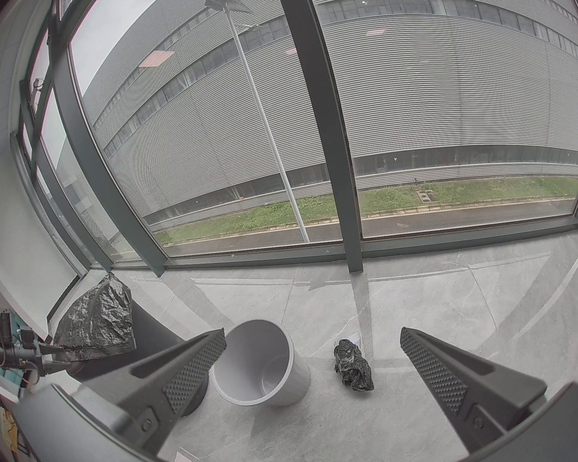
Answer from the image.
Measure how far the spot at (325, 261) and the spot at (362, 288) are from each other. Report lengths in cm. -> 24.0 centimeters
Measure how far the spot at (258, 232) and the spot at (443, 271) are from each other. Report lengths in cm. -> 88.7 centimeters
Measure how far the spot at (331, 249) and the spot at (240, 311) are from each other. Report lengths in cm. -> 51.3 centimeters
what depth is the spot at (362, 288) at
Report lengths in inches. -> 27.3 inches
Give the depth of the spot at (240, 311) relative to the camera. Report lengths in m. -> 0.819 meters
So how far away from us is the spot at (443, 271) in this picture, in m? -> 0.589 meters
